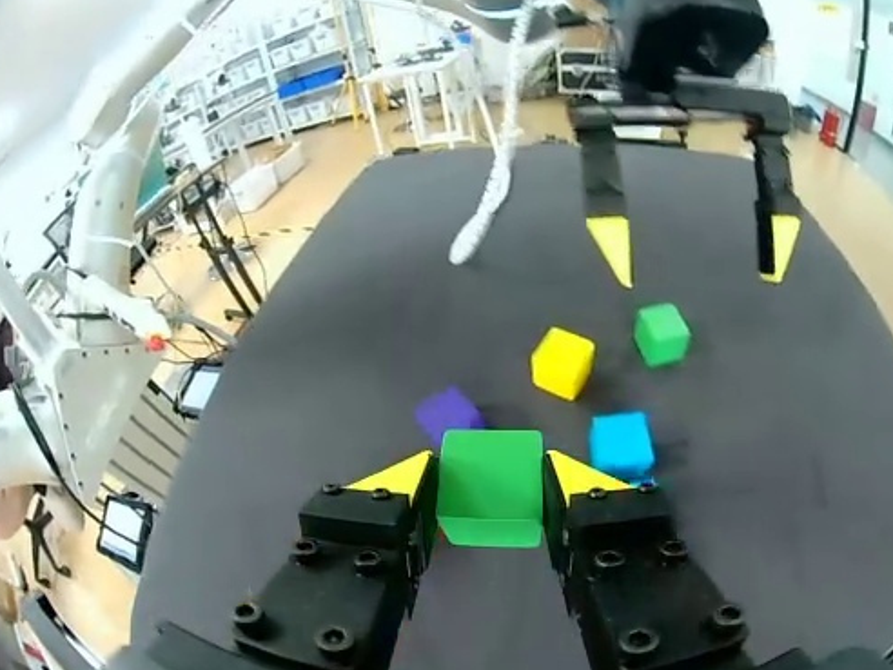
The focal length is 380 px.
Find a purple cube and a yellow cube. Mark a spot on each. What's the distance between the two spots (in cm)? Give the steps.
Purple cube: pixel (445, 411), depth ~ 21.9 cm
Yellow cube: pixel (561, 358), depth ~ 24.0 cm
Gap across the image ~ 7.7 cm
Depth gap = 24.0 - 21.9 = 2.1 cm
Straight-line distance = sqrt(gap across the image**2 + depth gap**2) = sqrt(7.7**2 + 2.1**2) = 8.0 cm
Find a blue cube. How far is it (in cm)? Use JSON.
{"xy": [619, 438], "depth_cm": 19.7}
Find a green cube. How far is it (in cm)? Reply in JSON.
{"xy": [659, 331], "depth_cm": 24.8}
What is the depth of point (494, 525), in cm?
9.4
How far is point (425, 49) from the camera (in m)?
2.12
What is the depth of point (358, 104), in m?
3.49
